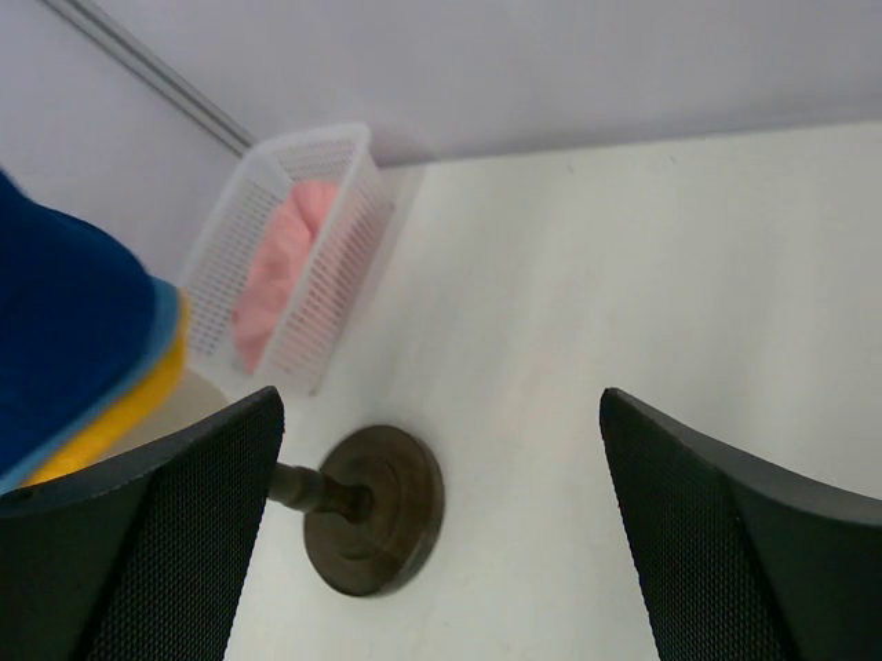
> Where in 3D space is the navy hat, relative to the camera? Use the camera axes x right, y down, z forward and give the answer in metres.
[-0.166, -0.014, 0.240]
